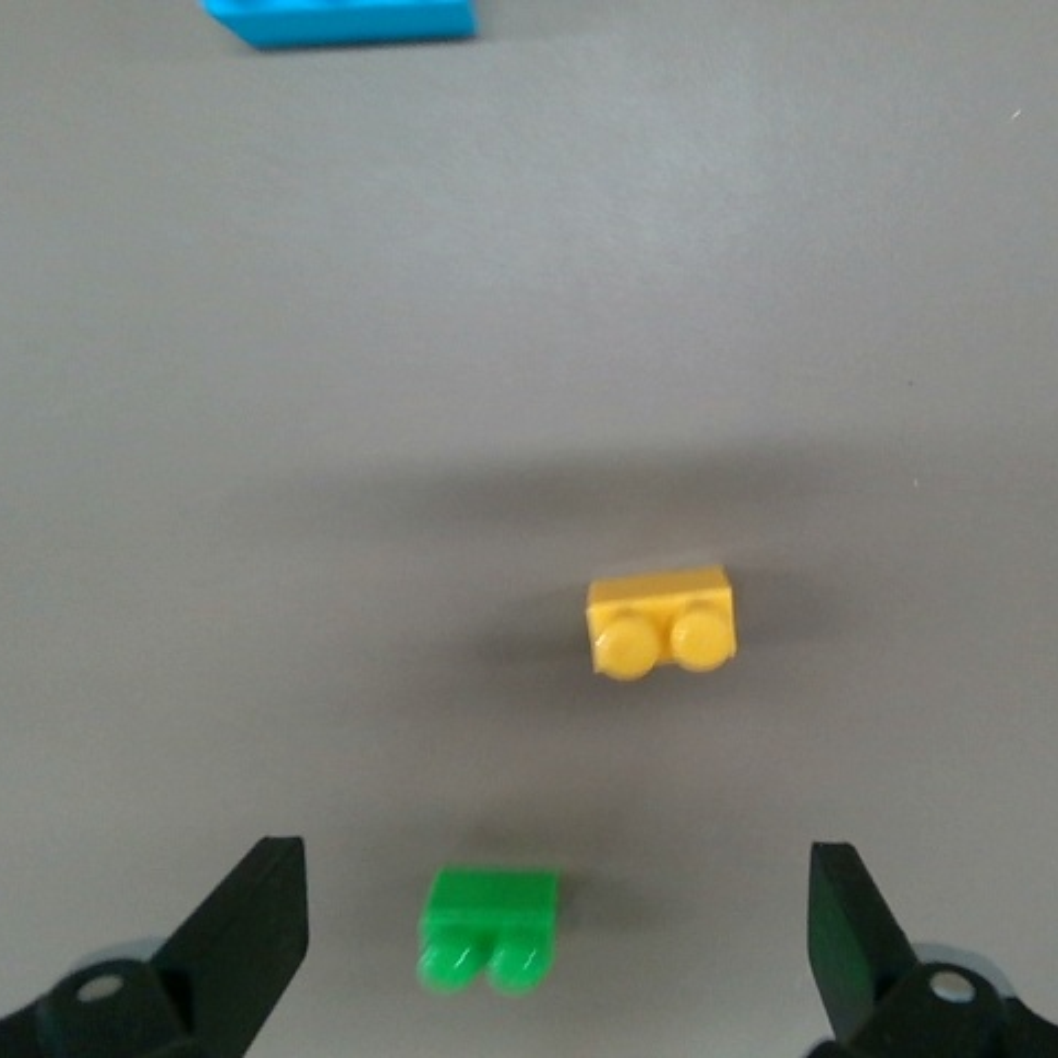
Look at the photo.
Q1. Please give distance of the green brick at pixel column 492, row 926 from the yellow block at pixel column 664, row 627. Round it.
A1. The distance is about 7 inches.

